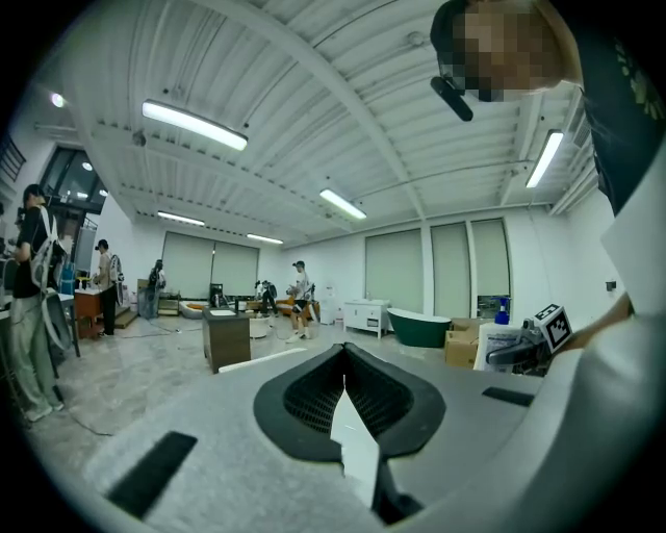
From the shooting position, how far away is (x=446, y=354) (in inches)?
64.59

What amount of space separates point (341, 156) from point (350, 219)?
212.2 centimetres

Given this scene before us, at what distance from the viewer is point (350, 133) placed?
1515 millimetres

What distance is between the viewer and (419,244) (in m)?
3.442

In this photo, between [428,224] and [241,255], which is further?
[241,255]

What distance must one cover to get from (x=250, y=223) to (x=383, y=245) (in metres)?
3.859

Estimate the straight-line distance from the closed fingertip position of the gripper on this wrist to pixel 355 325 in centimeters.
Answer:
373.2

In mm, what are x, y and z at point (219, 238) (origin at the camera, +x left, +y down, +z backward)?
(4251, -1011, -4851)

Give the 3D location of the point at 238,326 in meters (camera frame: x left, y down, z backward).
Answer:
(1.125, 0.680, -1.568)

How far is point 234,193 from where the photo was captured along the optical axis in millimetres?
2654

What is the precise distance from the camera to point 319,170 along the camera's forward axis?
7.162 feet

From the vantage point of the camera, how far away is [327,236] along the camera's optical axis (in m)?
4.901

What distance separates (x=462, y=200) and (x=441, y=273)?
161.9 centimetres

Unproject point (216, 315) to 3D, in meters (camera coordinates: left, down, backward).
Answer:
(1.410, 0.575, -1.542)

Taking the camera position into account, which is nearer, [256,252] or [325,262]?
[325,262]

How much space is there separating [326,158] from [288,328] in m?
3.805

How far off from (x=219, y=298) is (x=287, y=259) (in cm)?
299.8

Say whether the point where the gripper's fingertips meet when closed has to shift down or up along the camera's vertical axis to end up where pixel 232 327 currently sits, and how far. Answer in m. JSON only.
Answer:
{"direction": "down", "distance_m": 0.624}

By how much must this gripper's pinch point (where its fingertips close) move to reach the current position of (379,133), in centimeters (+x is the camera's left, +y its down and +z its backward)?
(-45.1, -151.3, -128.1)

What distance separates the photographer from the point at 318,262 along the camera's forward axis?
5.168 meters

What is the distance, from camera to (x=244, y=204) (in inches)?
123.28

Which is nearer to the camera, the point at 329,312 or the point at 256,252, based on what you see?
the point at 329,312

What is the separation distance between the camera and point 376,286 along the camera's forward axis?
3996mm

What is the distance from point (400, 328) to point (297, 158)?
11.030 ft

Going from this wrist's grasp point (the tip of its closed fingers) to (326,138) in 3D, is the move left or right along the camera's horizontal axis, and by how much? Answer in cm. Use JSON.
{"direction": "left", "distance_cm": 14.2}

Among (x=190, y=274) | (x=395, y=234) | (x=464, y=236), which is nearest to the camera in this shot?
(x=464, y=236)

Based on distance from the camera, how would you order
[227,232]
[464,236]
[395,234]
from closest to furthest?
[464,236], [395,234], [227,232]
